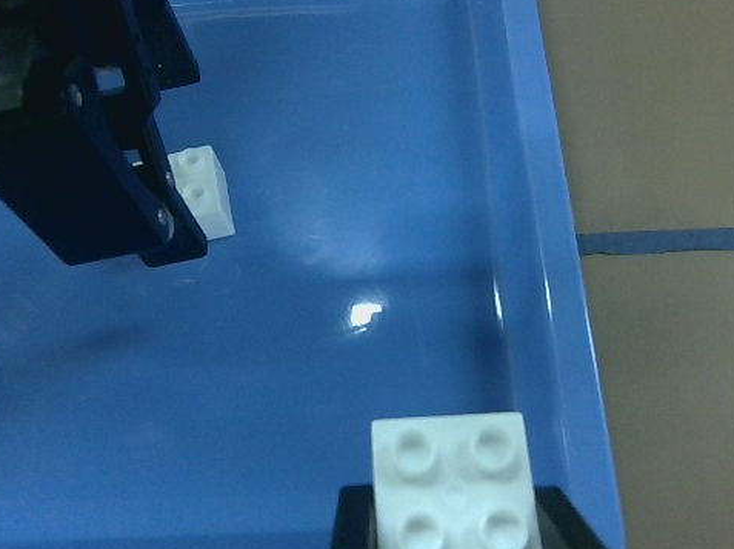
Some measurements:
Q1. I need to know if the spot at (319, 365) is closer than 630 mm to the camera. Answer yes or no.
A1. Yes.

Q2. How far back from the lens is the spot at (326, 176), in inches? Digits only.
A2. 11.8

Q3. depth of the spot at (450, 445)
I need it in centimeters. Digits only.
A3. 14.6

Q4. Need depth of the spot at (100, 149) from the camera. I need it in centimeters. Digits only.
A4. 18.4

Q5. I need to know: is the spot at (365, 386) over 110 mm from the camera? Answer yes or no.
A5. Yes.

